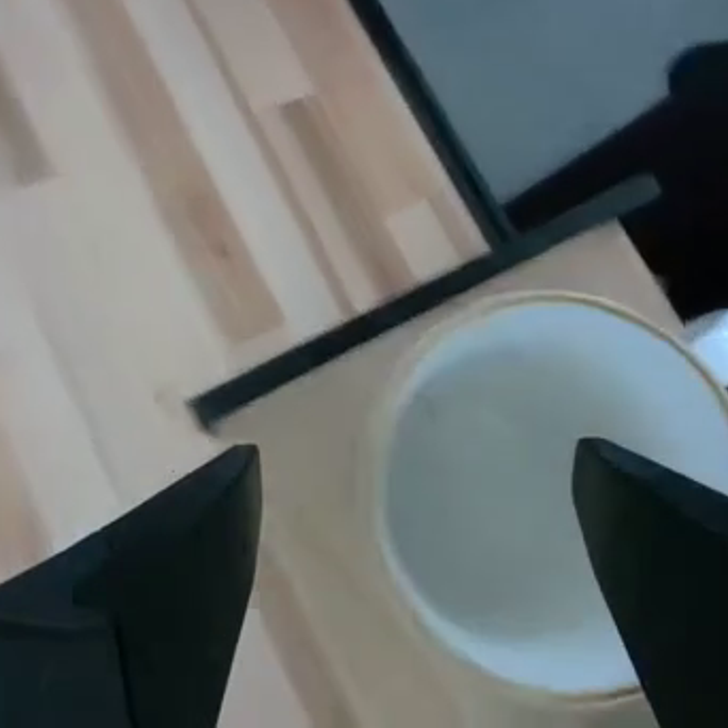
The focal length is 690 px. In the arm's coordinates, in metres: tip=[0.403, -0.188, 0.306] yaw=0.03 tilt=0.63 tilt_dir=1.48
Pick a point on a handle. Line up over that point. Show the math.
Handle: at (722, 345)
Going straight down, the gripper lands at: (341, 518)
Error right in the picture ≈ 0.102 m
Error up in the picture ≈ 0.045 m
Picture right, in the arm's axes = (cos(yaw), sin(yaw)) = (cos(0.03), sin(0.03)) = (1.000, 0.030)
Picture up, in the arm's axes = (-sin(yaw), cos(yaw)) = (-0.030, 1.000)
Move = error right × picture right + error up × picture up = 0.102 × (1.000, 0.030) + 0.045 × (-0.030, 1.000) = (0.101, 0.048) m
New position = tip + move = (0.403, -0.188) + (0.101, 0.048) = (0.504, -0.140) m
Distance to move = √(0.101² + 0.048²) = 0.112 m
Lined up before moving (within 0.02 m)? 0.112 ≥ 0.02, so no
